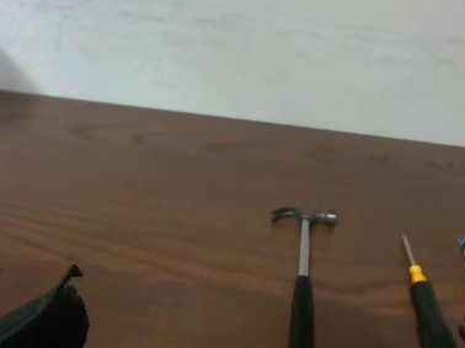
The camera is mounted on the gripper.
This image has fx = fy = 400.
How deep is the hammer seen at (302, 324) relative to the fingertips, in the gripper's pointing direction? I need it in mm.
Looks like 146 millimeters.
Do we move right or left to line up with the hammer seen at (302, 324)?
I'd say right.
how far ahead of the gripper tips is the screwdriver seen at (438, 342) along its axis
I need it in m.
I'd say 0.135 meters.
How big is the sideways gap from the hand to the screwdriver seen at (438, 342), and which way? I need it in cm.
Close to 11.7 centimeters to the right.
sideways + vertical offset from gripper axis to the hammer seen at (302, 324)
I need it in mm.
Move 21 millimeters to the right and 149 millimeters down.
